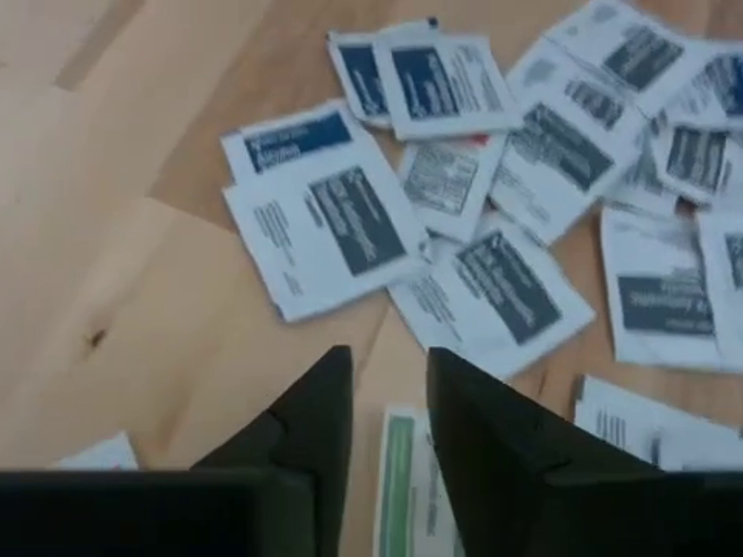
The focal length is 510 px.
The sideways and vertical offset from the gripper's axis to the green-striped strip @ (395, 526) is 4 mm to the right and 58 mm down.
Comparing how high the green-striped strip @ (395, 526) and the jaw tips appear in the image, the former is lower.
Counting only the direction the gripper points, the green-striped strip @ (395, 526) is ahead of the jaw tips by 11 mm.
